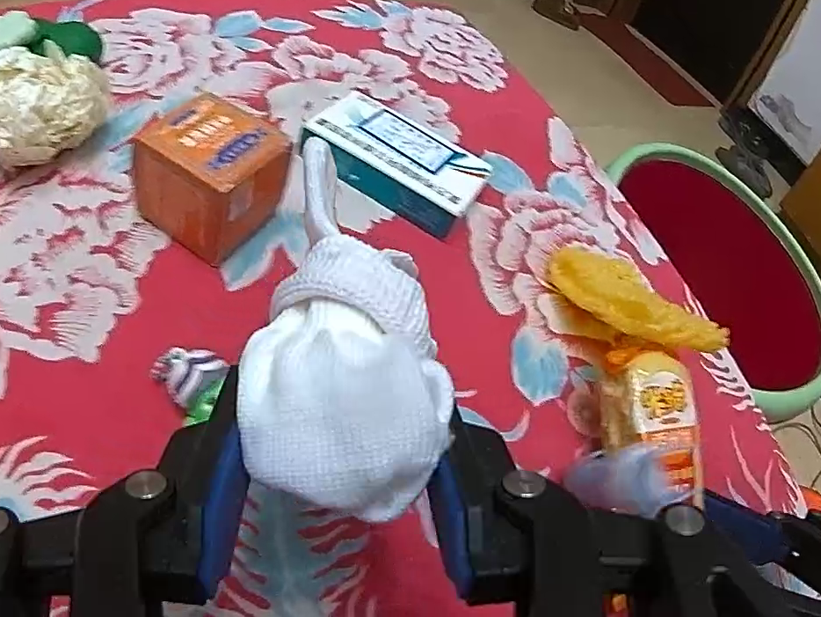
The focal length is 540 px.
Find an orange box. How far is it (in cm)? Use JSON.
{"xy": [211, 164], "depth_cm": 19.3}
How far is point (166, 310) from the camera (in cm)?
19.9
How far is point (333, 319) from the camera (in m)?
0.095
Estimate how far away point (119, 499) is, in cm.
6.9
